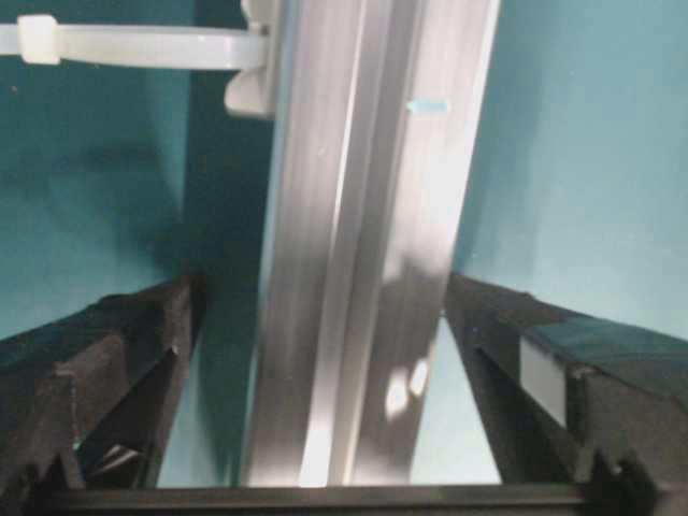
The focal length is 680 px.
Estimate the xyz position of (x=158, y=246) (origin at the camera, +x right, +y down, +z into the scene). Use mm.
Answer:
(-37, -1, 145)

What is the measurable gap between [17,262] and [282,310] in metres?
0.066

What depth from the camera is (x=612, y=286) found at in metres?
0.154

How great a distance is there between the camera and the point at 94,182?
14.1 cm

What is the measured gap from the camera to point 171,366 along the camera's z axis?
0.136 metres

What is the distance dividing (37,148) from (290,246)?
61 mm

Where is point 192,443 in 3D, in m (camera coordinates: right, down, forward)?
(-0.033, 0.045, 0.162)

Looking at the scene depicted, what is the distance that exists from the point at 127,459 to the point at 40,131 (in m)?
0.068

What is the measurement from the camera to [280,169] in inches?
4.39

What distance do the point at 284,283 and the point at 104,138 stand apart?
0.052 metres

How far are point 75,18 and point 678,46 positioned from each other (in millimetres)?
121

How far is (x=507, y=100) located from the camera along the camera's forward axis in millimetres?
141

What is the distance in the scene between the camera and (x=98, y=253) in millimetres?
146

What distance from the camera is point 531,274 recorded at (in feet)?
0.501

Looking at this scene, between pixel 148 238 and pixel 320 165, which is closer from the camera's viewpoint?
pixel 320 165

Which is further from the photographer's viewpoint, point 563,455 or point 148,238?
point 148,238

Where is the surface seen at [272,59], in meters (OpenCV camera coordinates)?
(-0.008, -0.026, 0.093)

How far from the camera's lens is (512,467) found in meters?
0.120

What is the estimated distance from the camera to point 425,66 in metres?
0.096

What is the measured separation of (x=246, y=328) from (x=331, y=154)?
5.4 centimetres

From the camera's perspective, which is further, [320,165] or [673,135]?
[673,135]
